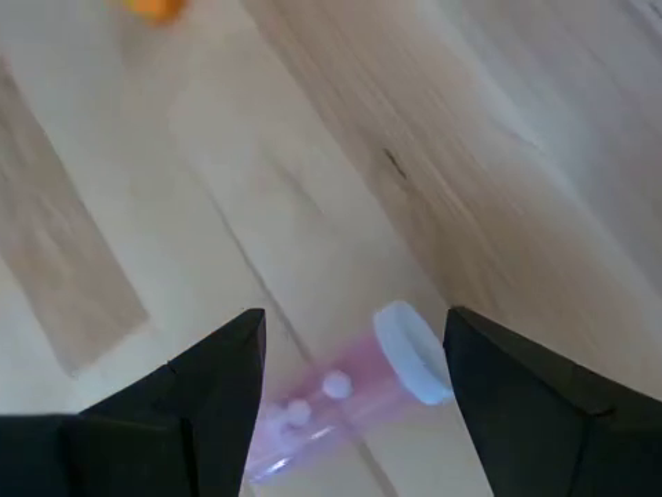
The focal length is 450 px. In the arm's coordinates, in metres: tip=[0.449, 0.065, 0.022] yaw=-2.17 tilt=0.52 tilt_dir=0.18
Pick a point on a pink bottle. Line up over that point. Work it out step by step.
Pink bottle: at (388, 373)
Going straight down, the gripper lands at: (377, 315)
Offset right in the picture: about 0.002 m
Offset up in the picture: about -0.018 m
Picture right, in the arm's axes = (cos(yaw), sin(yaw)) = (cos(-2.17), sin(-2.17)) = (-0.564, -0.826)
Picture up, in the arm's axes = (-sin(yaw), cos(yaw)) = (0.826, -0.564)
Move = offset right * picture right + offset up * picture up = 0.002 * (-0.564, -0.826) + (-0.018) * (0.826, -0.564) = (-0.016, 0.008) m
Goal = tip + move = (0.449, 0.065) + (-0.016, 0.008) = (0.433, 0.073) m
Distance to move = sqrt((-0.016)^2 + 0.008^2) = 0.018 m
Lined up to begin with (within 0.02 m)? 0.018 < 0.02, so yes
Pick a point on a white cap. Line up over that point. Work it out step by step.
White cap: at (407, 337)
Going straight down, the gripper lands at: (377, 315)
Offset right in the picture: about 0.009 m
Offset up in the picture: about -0.006 m
Picture right, in the arm's axes = (cos(yaw), sin(yaw)) = (cos(-2.17), sin(-2.17)) = (-0.564, -0.826)
Picture up, in the arm's axes = (-sin(yaw), cos(yaw)) = (0.826, -0.564)
Move = offset right * picture right + offset up * picture up = 0.009 * (-0.564, -0.826) + (-0.006) * (0.826, -0.564) = (-0.010, -0.004) m
Goal = tip + move = (0.449, 0.065) + (-0.010, -0.004) = (0.439, 0.061) m
Distance to move = sqrt((-0.010)^2 + (-0.004)^2) = 0.011 m
Lined up to begin with (within 0.02 m)? 0.011 < 0.02, so yes
